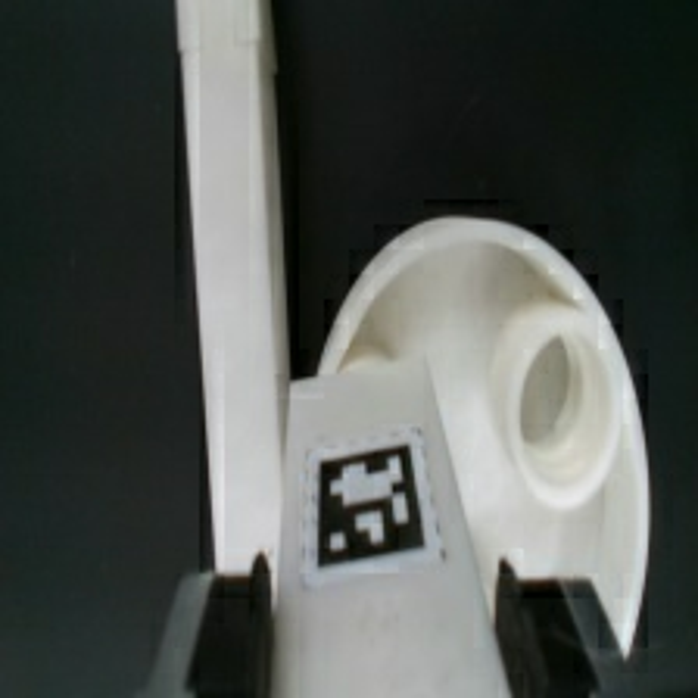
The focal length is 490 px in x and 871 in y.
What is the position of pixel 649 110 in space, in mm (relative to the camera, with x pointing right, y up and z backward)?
(95, 42, -159)

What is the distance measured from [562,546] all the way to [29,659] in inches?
7.31

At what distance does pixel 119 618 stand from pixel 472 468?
0.409 ft

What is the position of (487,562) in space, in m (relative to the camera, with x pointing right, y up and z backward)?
(0.045, -0.041, -0.165)

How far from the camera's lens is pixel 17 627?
0.17 meters

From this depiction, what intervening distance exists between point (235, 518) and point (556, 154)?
119 mm

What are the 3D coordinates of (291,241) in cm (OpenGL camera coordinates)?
(-2.1, 1.9, -16.2)

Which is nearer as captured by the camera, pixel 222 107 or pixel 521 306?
pixel 222 107

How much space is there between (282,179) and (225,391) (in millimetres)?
46

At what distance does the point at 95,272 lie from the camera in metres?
0.16

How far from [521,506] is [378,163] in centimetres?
7.9

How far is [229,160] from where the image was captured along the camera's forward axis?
131mm

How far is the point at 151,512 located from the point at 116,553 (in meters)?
0.01

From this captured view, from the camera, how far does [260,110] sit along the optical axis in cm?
13.1

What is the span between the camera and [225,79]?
129mm

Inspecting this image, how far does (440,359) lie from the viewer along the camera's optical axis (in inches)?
6.29

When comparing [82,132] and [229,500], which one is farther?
[82,132]

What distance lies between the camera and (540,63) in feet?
0.52

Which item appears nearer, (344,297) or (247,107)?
(247,107)

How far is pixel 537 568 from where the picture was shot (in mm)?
165

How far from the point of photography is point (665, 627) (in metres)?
0.17
